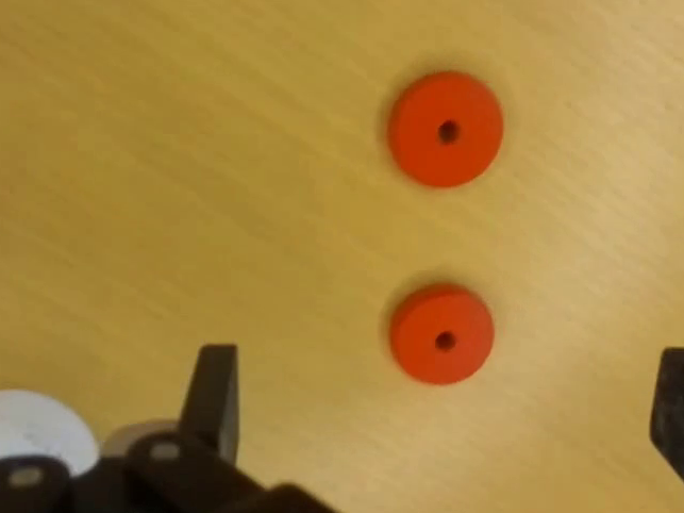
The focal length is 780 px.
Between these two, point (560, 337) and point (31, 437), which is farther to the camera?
point (560, 337)

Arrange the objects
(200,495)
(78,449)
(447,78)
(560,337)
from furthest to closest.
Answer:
(560,337) > (78,449) > (447,78) > (200,495)

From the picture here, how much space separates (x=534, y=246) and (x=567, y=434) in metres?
0.08

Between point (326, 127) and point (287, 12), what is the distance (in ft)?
0.13

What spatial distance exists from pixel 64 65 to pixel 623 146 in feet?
0.62

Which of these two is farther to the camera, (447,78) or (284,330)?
(284,330)

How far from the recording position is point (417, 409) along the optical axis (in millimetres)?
300

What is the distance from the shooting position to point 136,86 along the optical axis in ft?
0.83

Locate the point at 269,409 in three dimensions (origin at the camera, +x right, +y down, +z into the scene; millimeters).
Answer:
(-28, 58, 295)

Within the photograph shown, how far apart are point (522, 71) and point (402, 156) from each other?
4.9 cm

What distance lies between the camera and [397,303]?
285 millimetres

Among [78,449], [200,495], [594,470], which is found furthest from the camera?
[594,470]

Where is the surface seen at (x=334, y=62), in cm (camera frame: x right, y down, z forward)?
(-0.3, -6.3, 25.5)

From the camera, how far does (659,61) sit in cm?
26.4

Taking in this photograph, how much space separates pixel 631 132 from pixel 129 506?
221 mm

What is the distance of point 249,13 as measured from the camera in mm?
248

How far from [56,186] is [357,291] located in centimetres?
11.1

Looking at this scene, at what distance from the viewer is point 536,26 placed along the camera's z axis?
257 mm

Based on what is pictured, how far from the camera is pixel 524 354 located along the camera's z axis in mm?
296

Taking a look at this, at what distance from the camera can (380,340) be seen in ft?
0.95

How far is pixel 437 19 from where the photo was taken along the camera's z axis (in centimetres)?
25.4

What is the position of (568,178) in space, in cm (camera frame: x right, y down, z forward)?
(7.8, -2.7, 27.5)

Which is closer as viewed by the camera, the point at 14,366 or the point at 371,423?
the point at 14,366
